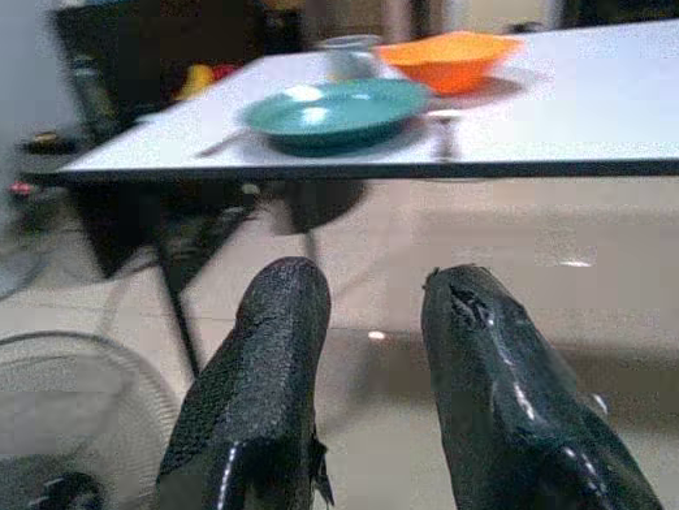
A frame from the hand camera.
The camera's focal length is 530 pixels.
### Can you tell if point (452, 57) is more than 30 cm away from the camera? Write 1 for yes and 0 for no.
1

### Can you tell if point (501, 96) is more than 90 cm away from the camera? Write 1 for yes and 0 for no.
0

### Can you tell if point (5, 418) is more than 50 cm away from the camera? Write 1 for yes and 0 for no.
1

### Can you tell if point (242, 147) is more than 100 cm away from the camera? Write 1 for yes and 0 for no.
0

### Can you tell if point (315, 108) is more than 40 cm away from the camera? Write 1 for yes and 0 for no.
1

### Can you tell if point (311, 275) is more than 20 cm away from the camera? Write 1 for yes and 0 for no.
0

